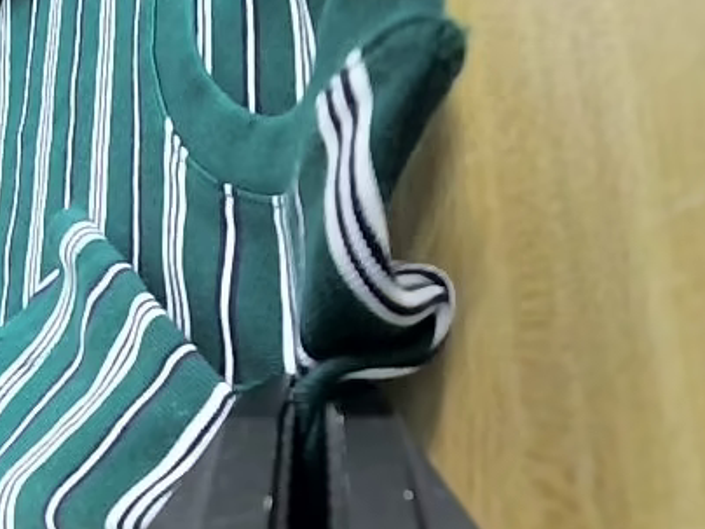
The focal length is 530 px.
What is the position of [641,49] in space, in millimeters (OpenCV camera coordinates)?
(50, -37, 102)

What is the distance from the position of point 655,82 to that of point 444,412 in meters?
0.068

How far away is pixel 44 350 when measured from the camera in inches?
6.13

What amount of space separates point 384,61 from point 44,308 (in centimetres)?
14.1

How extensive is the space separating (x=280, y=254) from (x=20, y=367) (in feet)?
0.339

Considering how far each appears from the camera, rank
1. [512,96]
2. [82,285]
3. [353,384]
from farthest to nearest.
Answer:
[82,285] > [512,96] > [353,384]

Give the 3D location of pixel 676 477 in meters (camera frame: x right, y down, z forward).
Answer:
(0.048, 0.032, 0.081)

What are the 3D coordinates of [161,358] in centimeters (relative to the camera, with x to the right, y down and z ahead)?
(-4.7, 2.3, 12.5)

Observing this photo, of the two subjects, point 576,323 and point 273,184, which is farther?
point 273,184

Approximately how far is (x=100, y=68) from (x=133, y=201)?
7.5 cm

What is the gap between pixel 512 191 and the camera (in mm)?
107

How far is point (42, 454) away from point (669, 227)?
0.148 metres

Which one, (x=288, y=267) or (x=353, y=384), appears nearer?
(x=353, y=384)

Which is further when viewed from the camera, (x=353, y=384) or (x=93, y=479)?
(x=93, y=479)

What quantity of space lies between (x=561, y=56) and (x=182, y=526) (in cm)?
10.5

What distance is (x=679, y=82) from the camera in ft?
0.319

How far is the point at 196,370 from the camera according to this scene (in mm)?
118

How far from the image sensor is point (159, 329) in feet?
0.424

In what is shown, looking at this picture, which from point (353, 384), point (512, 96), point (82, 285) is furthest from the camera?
point (82, 285)

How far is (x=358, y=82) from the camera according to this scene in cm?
9.1

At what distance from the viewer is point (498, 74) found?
11.5 centimetres

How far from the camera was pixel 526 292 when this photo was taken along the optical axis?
0.099 m

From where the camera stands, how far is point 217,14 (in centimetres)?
16.4
